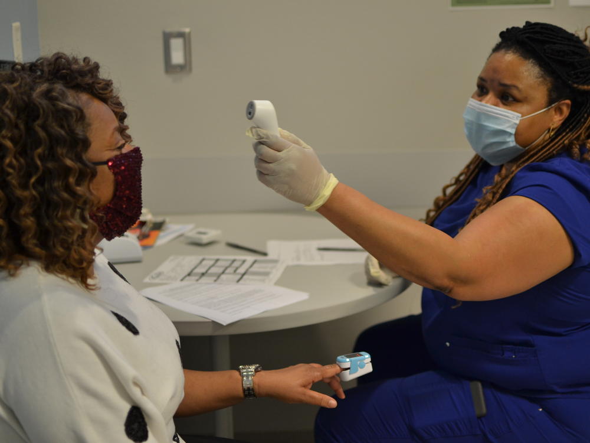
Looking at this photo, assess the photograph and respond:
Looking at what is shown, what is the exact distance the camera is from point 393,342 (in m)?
1.68

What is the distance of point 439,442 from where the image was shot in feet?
3.86

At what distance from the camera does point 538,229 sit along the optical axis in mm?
1066

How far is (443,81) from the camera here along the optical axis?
7.06 ft

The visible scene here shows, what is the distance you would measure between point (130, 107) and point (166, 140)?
169mm

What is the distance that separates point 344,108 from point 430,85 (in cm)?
32

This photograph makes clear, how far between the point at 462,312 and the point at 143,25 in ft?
4.88

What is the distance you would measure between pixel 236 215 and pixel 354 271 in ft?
2.54

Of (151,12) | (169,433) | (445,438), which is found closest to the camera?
(169,433)

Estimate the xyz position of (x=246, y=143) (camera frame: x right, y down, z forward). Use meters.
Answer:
(-0.18, -0.29, 2.19)

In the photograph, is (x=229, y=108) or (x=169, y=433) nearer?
(x=169, y=433)

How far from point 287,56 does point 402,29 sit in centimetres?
42

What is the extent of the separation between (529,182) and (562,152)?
0.58 ft

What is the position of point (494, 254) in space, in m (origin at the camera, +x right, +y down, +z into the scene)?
(0.36, 0.06, 1.06)

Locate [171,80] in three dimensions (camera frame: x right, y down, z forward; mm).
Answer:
(-439, -504, 2115)

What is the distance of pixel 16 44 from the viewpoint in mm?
1577

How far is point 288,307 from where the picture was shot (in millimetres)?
1261

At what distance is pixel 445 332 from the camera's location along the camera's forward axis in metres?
1.28

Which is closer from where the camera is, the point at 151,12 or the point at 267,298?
the point at 267,298

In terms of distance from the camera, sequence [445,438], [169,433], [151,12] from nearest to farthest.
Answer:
1. [169,433]
2. [445,438]
3. [151,12]

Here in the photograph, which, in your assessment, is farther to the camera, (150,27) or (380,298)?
(150,27)

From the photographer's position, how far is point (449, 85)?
84.9 inches

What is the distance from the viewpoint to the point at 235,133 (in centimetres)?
217
